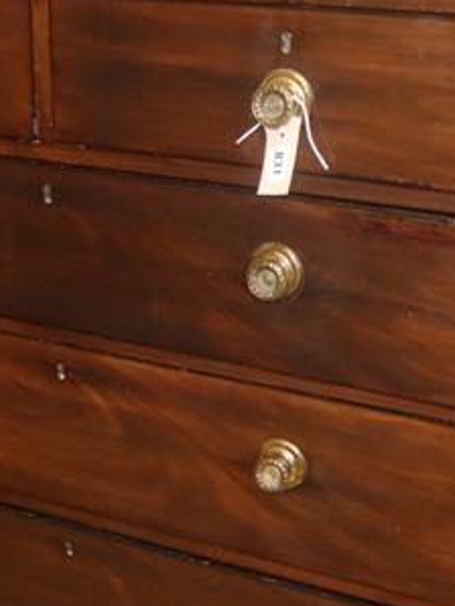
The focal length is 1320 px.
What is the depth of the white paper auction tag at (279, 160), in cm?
117.0
